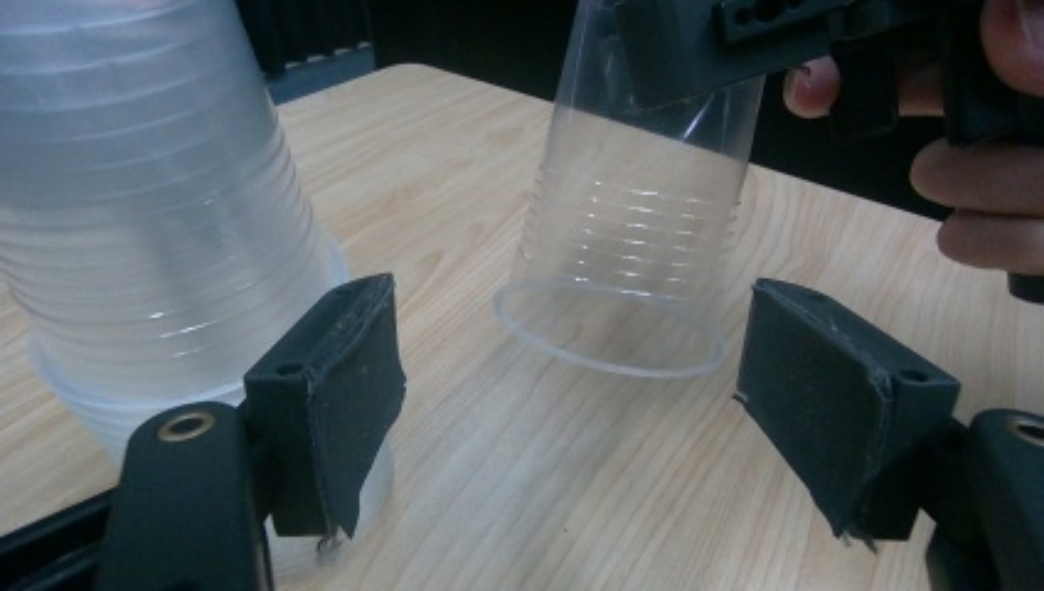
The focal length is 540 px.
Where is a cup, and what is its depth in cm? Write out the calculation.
Pixel: (653, 281)
Edges: (540, 167), (729, 222)
Size in the image = √((729 - 540)² + (222 - 167)²) = 197 px
Actual size ≈ 5.1 cm
Depth = focal length × actual size / size in the image = 540 × 5.1 / 197 = 14.0 cm
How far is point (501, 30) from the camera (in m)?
1.22
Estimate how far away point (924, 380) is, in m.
0.07
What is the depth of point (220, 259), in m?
0.10
